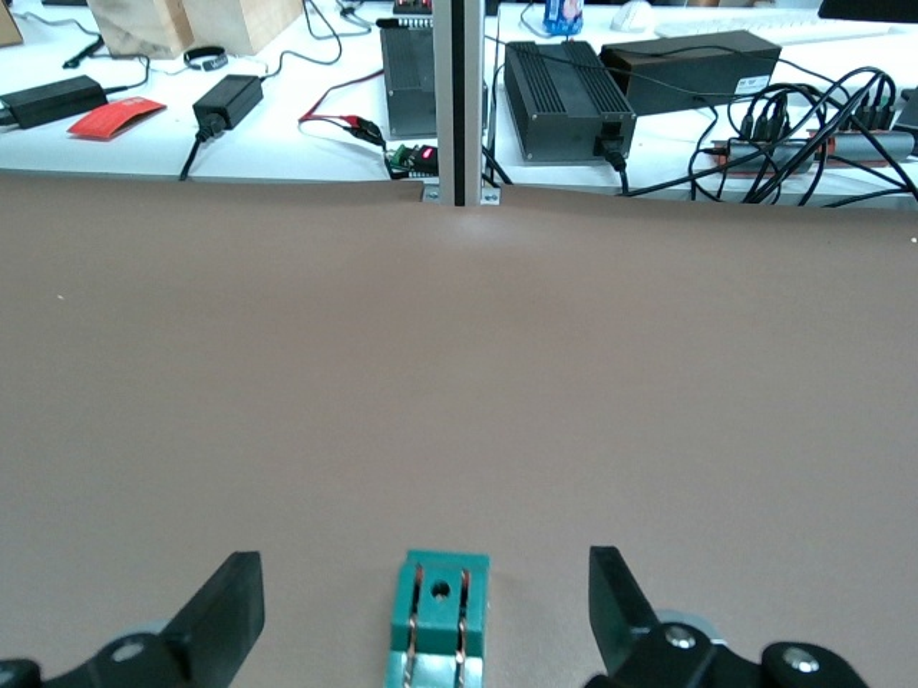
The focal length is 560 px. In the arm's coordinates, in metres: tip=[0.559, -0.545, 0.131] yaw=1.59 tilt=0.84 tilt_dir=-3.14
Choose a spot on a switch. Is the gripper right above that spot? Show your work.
Switch: at (436, 621)
Spot straight below the gripper: (439, 651)
Error right in the picture ≈ -0.001 m
Error up in the picture ≈ 0.010 m
Picture right, in the arm's axes = (cos(yaw), sin(yaw)) = (cos(1.59), sin(1.59)) = (-0.019, 1.000)
Picture up, in the arm's axes = (-sin(yaw), cos(yaw)) = (-1.000, -0.019)
Move = error right × picture right + error up × picture up = -0.001 × (-0.019, 1.000) + 0.010 × (-1.000, -0.019) = (-0.010, -0.001) m
Target = tip + move = (0.559, -0.545) + (-0.010, -0.001) = (0.549, -0.546) m
Length of the move = √((-0.010)² + (-0.001)²) = 0.010 m
Lined up (within 0.02 m)? 0.010 < 0.02, so yes
